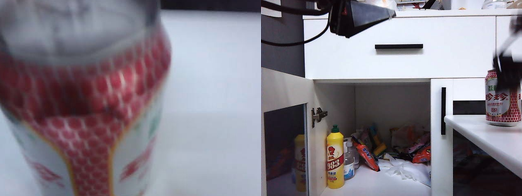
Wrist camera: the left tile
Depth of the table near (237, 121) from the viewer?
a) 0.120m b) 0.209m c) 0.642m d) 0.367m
b) 0.209m
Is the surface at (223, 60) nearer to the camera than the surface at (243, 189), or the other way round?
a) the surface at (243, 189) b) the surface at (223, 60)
a) the surface at (243, 189)
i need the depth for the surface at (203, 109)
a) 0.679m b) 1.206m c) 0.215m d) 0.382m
c) 0.215m
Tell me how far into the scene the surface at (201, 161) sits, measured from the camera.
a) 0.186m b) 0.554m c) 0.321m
a) 0.186m
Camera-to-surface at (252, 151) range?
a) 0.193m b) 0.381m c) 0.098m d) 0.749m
a) 0.193m
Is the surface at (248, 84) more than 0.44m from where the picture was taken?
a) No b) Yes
a) No
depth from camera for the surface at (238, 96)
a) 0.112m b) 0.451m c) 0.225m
c) 0.225m
